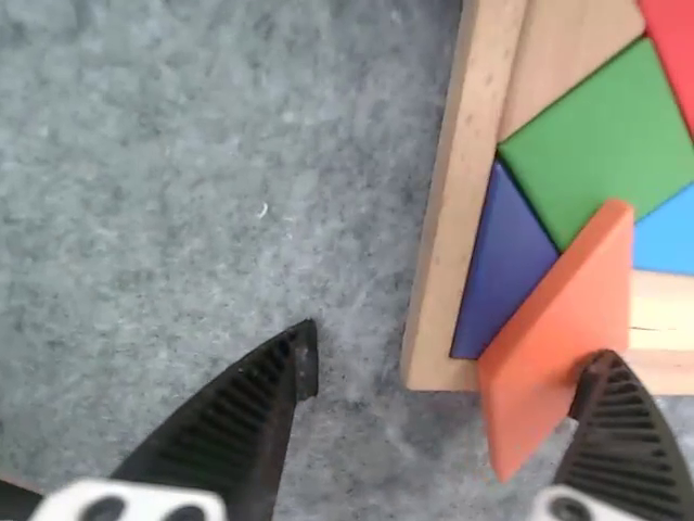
**Question:** Find the distance between the orange parallelogram at (553,326) and the camera.
**Answer:** 10.5cm.

**Question:** Find the distance between the surface at (607,257) and the camera.
**Answer:** 10.1cm.

**Question:** Find the distance between the surface at (357,134) and the camera.
**Answer:** 10.4cm.

**Question:** Find the distance between the surface at (368,423) and the camera.
**Answer:** 13.2cm.

**Question:** Find the distance between the surface at (128,139) and the camera.
**Answer:** 9.7cm.

**Question:** Find the distance between the surface at (87,496) and the camera.
**Answer:** 7.0cm.

**Question:** Tell me the distance between the orange parallelogram at (553,326) and the surface at (357,134).
**Answer:** 5.9cm.

